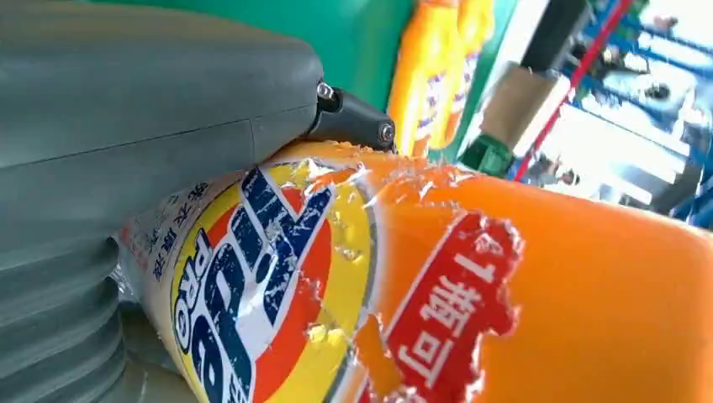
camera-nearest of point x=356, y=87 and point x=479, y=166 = point x=356, y=87
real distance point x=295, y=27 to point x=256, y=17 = 47mm
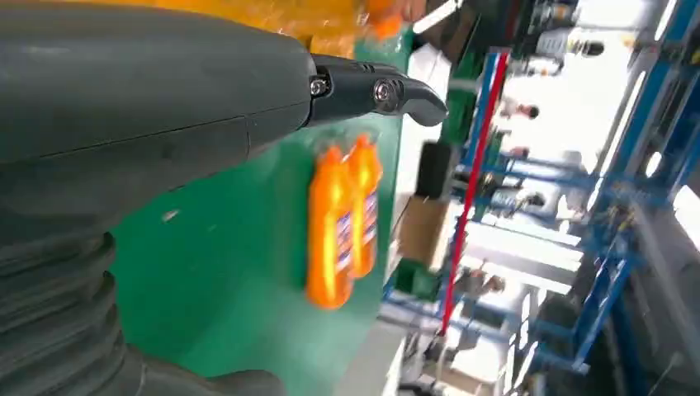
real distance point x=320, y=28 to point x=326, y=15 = 22mm
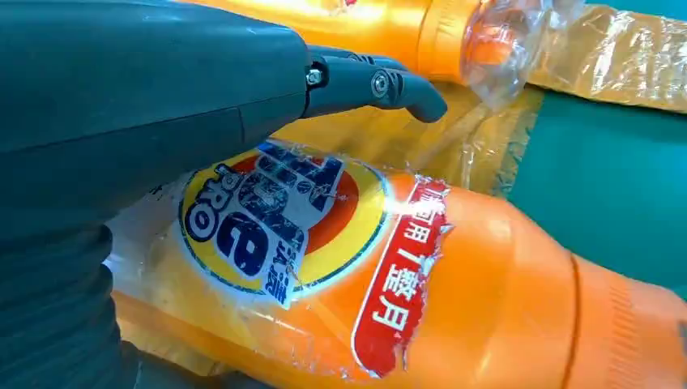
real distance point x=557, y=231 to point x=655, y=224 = 49mm
